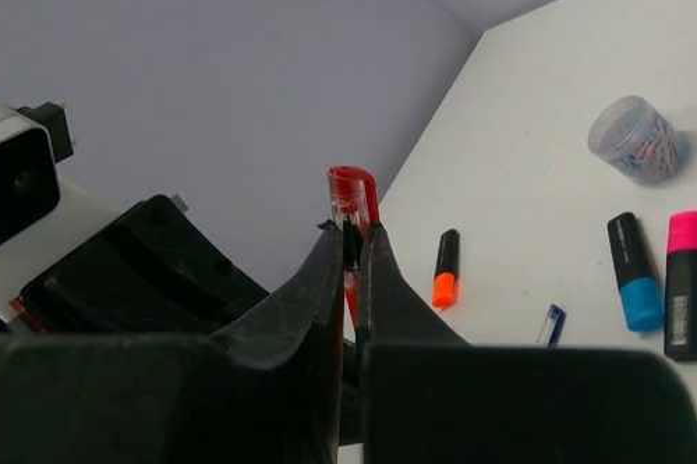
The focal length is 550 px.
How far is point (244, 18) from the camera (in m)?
0.875
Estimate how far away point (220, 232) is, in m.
0.850
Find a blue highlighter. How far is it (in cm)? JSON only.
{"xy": [639, 287], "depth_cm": 38.0}
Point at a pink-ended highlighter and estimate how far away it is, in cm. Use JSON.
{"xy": [689, 227], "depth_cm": 37.4}
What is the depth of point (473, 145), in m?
0.756
